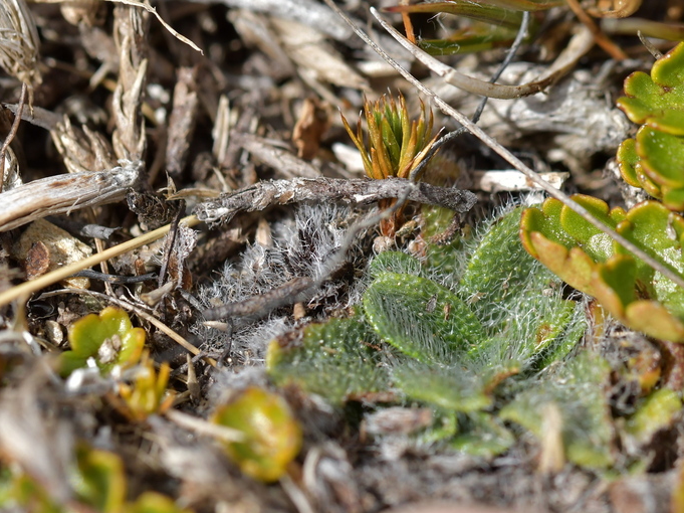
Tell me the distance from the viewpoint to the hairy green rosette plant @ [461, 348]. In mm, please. 69 millimetres from the camera.
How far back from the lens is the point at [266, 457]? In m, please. 0.055 metres or so.
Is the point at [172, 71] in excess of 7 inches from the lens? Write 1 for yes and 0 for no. 0
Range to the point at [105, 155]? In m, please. Close to 0.075 metres.
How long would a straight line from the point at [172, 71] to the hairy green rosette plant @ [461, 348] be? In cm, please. Roughly 3.1 centimetres in a straight line.
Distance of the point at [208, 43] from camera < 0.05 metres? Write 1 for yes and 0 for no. 0
